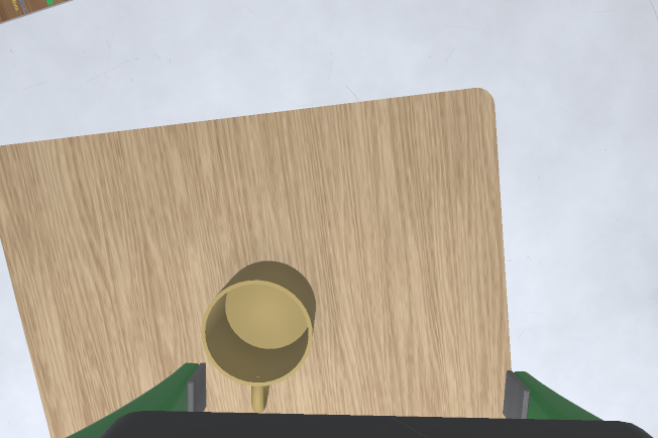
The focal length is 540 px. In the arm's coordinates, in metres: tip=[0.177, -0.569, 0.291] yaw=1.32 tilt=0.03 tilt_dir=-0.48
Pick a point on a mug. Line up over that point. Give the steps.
Mug: at (260, 327)
Where the gripper would land: (340, 232)
Gap right in the picture ~ -0.068 m
Gap up in the picture ~ -0.088 m
Picture right, in the arm's axes = (cos(yaw), sin(yaw)) = (cos(1.32), sin(1.32)) = (0.248, 0.969)
Picture up, in the arm's axes = (-sin(yaw), cos(yaw)) = (-0.969, 0.248)
Move = gap right * picture right + gap up * picture up = -0.068 * (0.248, 0.969) + (-0.088) * (-0.969, 0.248) = (0.068, -0.088) m
Target = tip + move = (0.177, -0.569) + (0.068, -0.088) = (0.245, -0.657) m
Distance to move = sqrt(0.068**2 + (-0.088)**2) = 0.111 m
Lined up before moving (within 0.02 m)? 0.111 >= 0.02, so no
